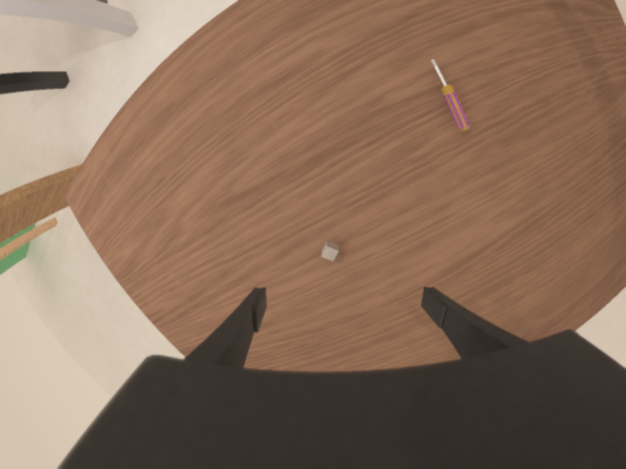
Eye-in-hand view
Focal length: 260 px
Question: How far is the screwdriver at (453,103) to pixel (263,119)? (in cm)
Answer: 24.3 cm

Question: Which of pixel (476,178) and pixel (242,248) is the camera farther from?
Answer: Pixel (242,248)

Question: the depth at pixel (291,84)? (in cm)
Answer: 28.6 cm

